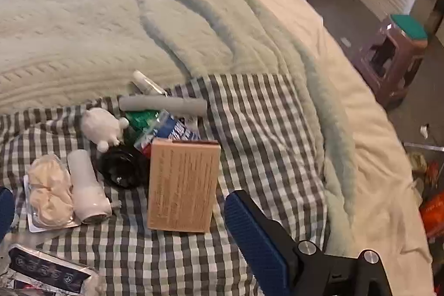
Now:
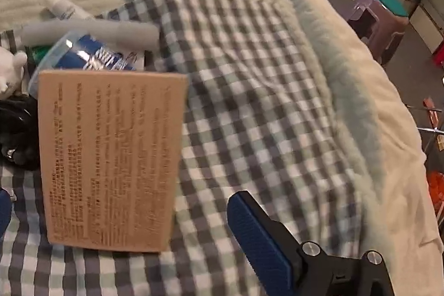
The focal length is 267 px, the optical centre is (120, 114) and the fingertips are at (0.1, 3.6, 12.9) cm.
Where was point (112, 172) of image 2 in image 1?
[184, 190]
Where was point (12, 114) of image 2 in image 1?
[120, 156]
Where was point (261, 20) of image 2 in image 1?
[275, 89]
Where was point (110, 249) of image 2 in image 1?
[179, 230]
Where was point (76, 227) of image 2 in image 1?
[163, 219]
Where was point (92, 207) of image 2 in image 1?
[173, 207]
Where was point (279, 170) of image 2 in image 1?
[273, 190]
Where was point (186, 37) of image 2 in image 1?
[223, 108]
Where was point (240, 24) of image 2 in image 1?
[259, 94]
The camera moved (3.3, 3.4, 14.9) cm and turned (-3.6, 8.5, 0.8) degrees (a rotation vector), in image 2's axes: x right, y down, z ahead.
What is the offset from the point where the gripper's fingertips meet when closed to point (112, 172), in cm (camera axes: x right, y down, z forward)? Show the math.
Match in image 1: (184, 190)
Lens distortion: too large to triangulate
Depth ≈ 13.3 cm
Right of the camera = (x - centre x) * depth / focal length = (112 - 120) * 13.3 / 267 = -0.4 cm
Down from the camera = (y - centre y) * depth / focal length = (172 - 114) * 13.3 / 267 = 2.9 cm
From the fingertips = (right, down, depth) - fingertips = (-0.4, 2.9, 13.3) - (0.1, 3.6, 12.9) = (-0.5, -0.7, 0.4) cm
Between the fingers? maybe
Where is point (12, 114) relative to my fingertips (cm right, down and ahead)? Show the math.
Match in image 1: (120, 156)
Lens distortion: too large to triangulate
Depth ≈ 17.7 cm
Right of the camera ≈ -7.6 cm
Down from the camera ≈ 0.0 cm
From the fingertips = (right, down, depth) - fingertips = (-7.6, 0.0, 17.7) - (0.1, 3.6, 12.9) = (-7.7, -3.6, 4.8) cm
Between the fingers? no
